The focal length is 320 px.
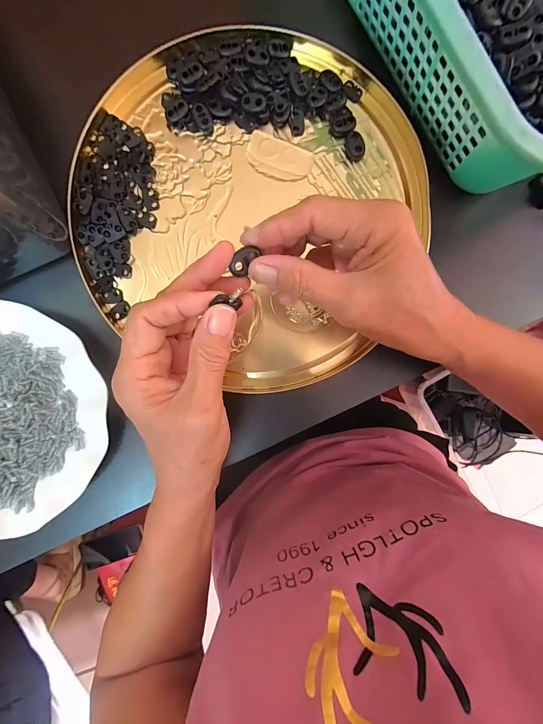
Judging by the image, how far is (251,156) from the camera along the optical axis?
0.278 metres

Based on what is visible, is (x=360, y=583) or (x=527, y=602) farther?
(x=360, y=583)

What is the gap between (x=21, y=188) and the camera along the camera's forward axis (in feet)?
0.745

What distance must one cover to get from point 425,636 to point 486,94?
30.1 centimetres

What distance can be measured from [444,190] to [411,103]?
0.264 feet

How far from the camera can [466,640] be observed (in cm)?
16.1

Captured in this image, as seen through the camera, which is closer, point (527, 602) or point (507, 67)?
point (527, 602)

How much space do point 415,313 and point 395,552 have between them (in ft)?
0.537

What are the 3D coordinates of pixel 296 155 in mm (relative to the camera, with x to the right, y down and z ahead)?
(22, -180, 278)

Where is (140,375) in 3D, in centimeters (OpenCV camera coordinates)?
(-7.1, 0.7, 17.3)

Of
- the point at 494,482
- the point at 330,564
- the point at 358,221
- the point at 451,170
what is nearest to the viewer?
the point at 358,221

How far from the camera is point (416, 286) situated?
17.2 cm

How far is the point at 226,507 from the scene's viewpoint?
397mm

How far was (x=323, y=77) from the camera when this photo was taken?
27.2cm

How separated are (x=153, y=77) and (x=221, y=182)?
0.106 metres

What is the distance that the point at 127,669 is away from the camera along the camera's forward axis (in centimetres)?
24.5

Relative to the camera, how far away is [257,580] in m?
0.233

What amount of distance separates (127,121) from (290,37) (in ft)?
0.515

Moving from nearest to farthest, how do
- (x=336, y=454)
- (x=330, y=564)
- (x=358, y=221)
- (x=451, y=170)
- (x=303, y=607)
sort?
(x=358, y=221)
(x=303, y=607)
(x=330, y=564)
(x=451, y=170)
(x=336, y=454)

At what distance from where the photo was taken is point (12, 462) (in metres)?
0.262

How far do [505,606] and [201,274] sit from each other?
0.795ft

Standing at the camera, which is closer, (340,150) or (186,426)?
(186,426)

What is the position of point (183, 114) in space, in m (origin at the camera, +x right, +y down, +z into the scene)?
(-0.073, -0.208, 0.269)
